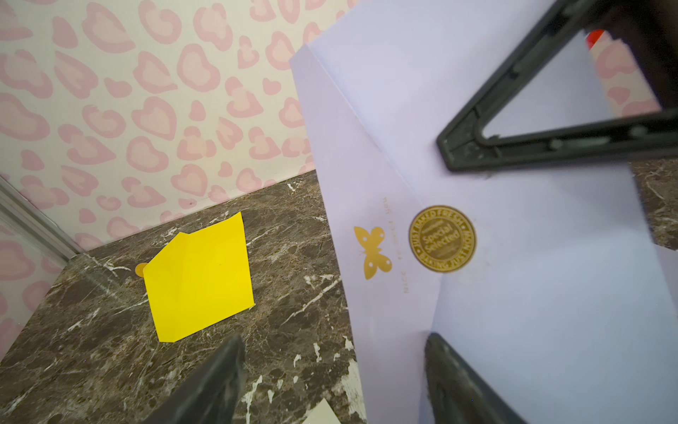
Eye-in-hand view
Sweeping a vertical line from the image's left edge toward its right, would it reach the yellow envelope before the gold seal?
Answer: yes
If a left-to-right scan line sweeps across the photo, does it pass the gripper before or after the gold seal?
Answer: before
If the arm reached for the image centre instead of the yellow envelope, which way would it need to shift to reach the yellow envelope, right or left?
Answer: left
